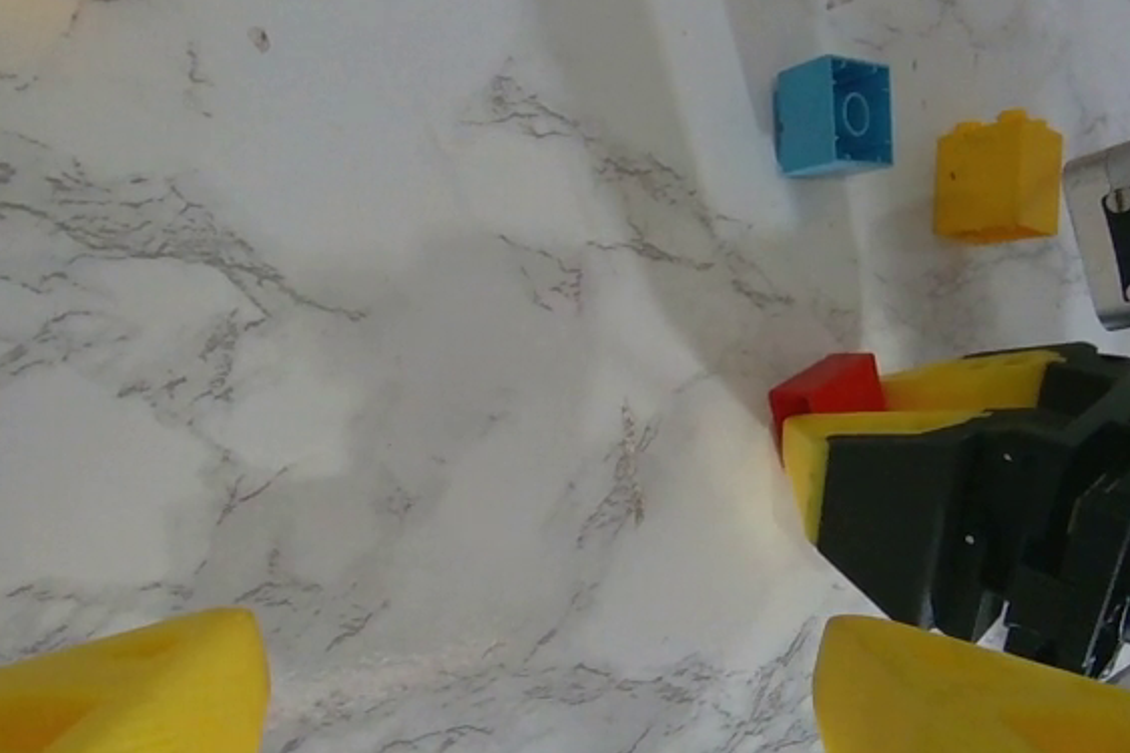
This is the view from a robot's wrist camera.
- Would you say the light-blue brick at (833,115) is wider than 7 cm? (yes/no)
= No
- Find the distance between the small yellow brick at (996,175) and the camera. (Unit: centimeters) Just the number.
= 28.7
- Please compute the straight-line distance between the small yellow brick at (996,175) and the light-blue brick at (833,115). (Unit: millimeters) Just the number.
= 93
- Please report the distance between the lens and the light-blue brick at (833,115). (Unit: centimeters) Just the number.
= 23.8
